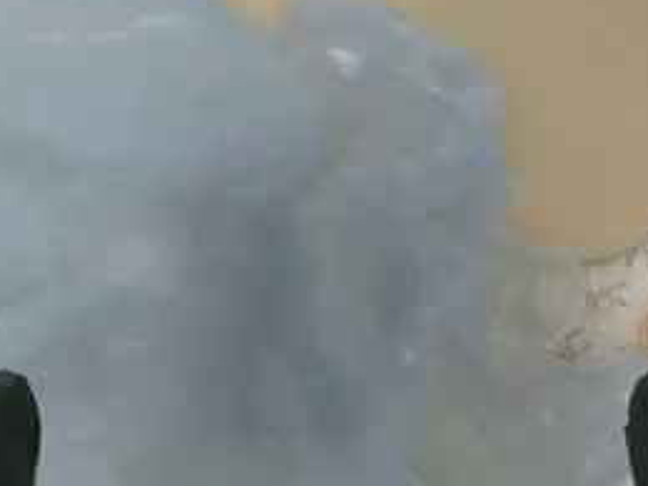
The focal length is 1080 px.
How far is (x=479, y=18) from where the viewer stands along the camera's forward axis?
31.0cm

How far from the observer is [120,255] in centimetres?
28.0

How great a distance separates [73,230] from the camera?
281 mm

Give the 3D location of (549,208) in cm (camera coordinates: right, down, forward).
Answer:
(8.7, -1.3, 41.3)

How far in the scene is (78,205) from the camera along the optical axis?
0.281 meters

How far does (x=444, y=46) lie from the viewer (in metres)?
0.315

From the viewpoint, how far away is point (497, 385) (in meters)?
0.438

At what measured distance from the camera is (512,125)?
361 mm

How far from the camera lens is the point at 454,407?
42.8 centimetres

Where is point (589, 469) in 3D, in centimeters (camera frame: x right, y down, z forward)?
(10.3, 8.8, 41.7)

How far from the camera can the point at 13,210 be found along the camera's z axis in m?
0.285
